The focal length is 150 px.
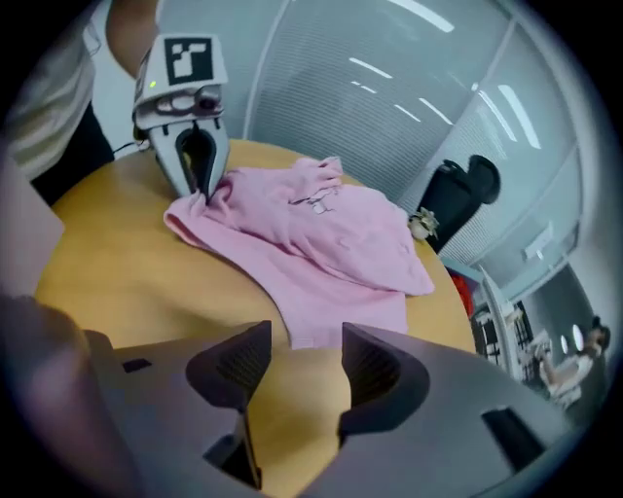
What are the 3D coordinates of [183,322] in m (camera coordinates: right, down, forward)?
(-0.104, 0.059, 0.092)

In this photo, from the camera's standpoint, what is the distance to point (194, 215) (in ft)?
0.435

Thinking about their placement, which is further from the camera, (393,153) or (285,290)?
(393,153)

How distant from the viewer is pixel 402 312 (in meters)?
0.163

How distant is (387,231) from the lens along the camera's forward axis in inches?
9.97

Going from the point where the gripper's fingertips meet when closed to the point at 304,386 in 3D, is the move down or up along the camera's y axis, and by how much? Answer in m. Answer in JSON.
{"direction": "down", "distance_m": 0.062}

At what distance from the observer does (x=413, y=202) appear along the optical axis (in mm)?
852

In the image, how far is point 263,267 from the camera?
13.8 cm

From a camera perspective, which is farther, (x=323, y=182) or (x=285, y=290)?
(x=323, y=182)

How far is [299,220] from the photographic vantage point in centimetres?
18.4

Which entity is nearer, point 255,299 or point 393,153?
point 255,299

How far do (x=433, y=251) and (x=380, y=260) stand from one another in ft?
1.266

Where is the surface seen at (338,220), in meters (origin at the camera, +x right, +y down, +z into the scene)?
(0.043, -0.046, 0.210)

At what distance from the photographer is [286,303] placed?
127 mm

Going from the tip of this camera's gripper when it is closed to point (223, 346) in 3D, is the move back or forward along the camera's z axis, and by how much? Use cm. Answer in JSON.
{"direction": "back", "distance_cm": 5.3}

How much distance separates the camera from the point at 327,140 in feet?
2.443

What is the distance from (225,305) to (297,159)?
45.6 centimetres

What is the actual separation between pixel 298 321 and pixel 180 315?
0.338 ft

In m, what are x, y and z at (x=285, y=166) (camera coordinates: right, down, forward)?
(-0.058, -0.216, 0.339)

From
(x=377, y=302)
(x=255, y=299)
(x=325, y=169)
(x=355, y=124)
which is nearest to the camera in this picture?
(x=255, y=299)

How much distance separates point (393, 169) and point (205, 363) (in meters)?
1.067

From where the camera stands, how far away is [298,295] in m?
0.134

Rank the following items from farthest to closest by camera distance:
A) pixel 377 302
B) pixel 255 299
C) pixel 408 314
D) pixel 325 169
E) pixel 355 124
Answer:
pixel 355 124 > pixel 325 169 > pixel 408 314 > pixel 377 302 > pixel 255 299

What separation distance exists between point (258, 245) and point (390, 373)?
0.148 m

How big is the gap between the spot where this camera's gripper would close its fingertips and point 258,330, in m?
0.036

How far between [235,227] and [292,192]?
9.6 centimetres

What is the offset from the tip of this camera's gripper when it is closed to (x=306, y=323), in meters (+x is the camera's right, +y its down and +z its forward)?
(0.005, 0.011, 0.017)
